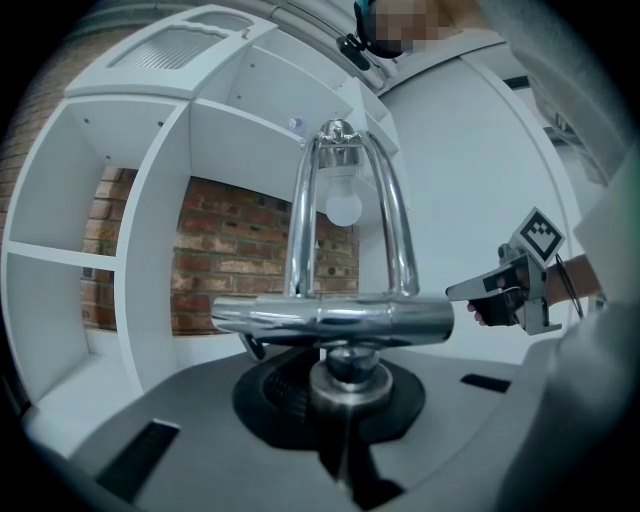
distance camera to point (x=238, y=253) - 17.2 inches
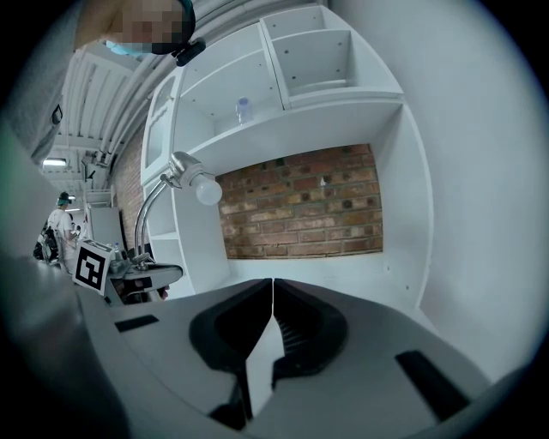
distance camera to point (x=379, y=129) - 11.5 inches
